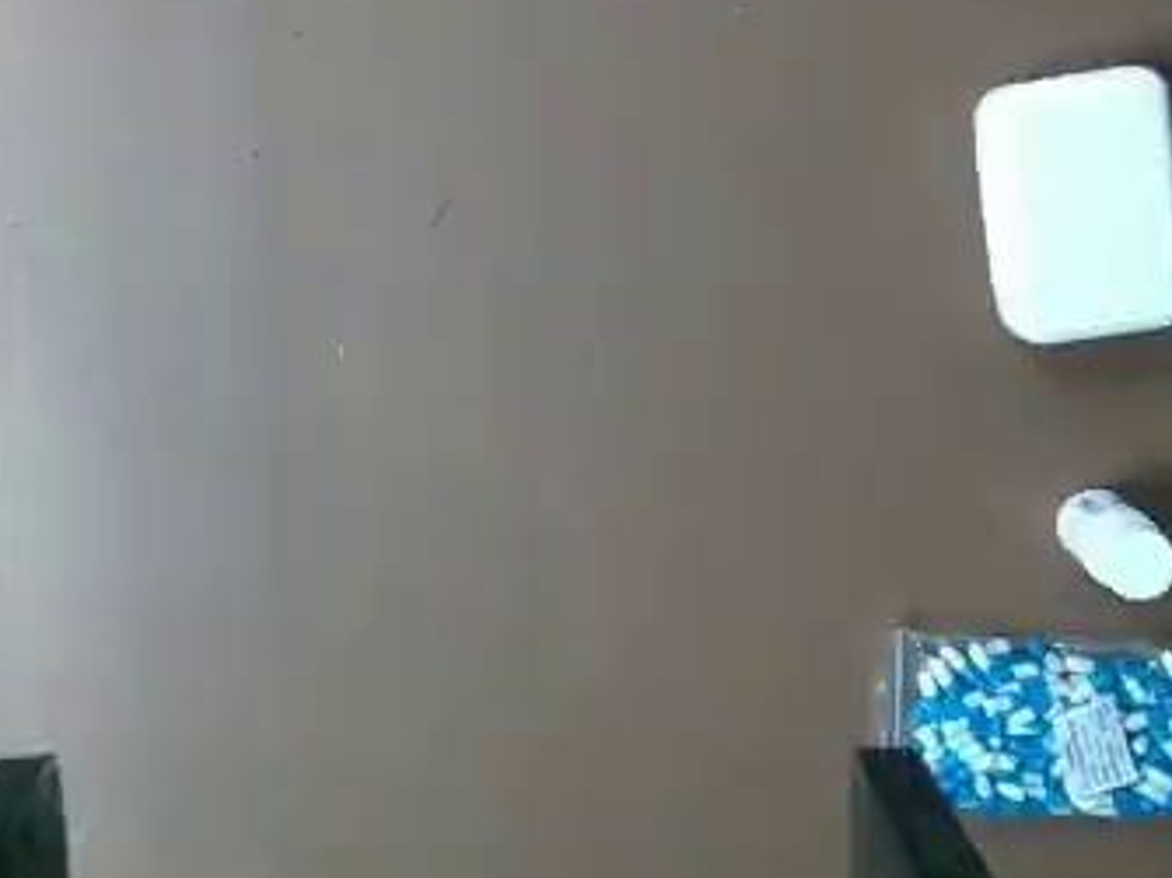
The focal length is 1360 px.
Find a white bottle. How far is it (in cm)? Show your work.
Position in the image: (1110, 536)
Endpoints: (1069, 497), (1163, 591)
Size in pixels = √((1163 − 1069)² + (591 − 497)²) = 133 px
True size ≈ 5.7 cm
Depth = focal length × true size ÷ size in pixels = 1360 × 5.7 ÷ 133 = 58.3 cm
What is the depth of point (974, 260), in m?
0.583
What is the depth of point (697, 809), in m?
0.619
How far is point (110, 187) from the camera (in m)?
0.601
